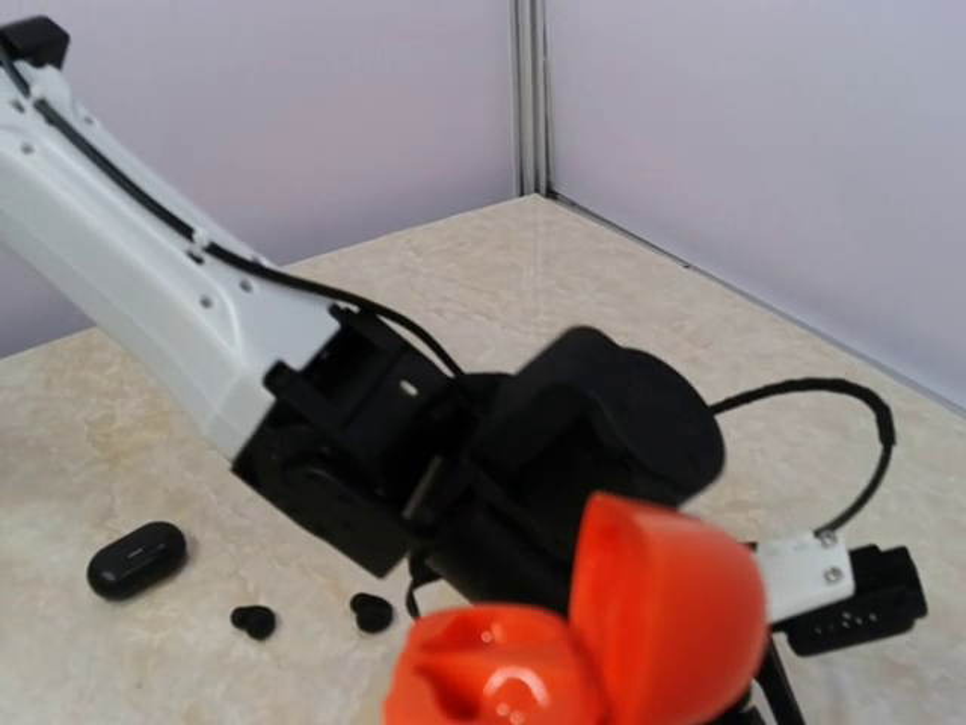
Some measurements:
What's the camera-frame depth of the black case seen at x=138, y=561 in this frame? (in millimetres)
Close to 444 millimetres.

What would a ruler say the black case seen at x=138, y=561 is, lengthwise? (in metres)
around 0.066 metres

